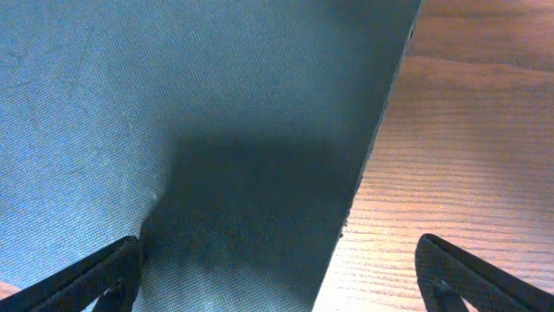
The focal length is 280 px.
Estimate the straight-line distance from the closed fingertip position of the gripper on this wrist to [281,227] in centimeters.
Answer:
1.1

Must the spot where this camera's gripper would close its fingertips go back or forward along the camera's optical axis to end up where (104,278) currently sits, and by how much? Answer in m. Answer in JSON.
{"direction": "back", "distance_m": 0.019}

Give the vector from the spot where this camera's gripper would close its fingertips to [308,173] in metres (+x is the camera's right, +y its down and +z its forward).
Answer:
(0.012, -0.028, 0.001)

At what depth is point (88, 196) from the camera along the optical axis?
0.099 m

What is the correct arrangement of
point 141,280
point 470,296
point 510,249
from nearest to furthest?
point 470,296 < point 141,280 < point 510,249

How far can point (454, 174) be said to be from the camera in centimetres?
18.1

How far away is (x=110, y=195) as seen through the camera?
3.88 inches

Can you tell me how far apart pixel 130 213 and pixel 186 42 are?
2.54 inches

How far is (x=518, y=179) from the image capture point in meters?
0.179

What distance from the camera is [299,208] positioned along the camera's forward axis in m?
0.095

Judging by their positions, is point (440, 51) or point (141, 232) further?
point (440, 51)

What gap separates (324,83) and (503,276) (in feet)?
0.236

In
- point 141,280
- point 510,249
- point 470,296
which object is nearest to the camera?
point 470,296

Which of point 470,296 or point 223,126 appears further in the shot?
point 223,126

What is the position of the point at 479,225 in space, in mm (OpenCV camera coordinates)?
(133, 46, 180)

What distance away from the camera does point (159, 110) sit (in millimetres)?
101

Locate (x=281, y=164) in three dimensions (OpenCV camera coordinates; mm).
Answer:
(3, 3, 97)

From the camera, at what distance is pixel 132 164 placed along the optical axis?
3.92 inches

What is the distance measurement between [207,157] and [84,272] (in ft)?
0.155

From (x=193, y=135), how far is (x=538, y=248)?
22.2cm

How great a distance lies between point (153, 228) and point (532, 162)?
8.80 inches

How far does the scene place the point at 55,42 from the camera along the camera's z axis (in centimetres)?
10.7

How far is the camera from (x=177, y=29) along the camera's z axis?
4.07 inches

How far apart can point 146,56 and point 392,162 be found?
154 millimetres

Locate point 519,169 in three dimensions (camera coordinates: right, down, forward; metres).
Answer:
(0.158, 0.009, 0.179)

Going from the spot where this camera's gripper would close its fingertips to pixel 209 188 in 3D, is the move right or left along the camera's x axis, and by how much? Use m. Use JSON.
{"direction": "left", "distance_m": 0.022}
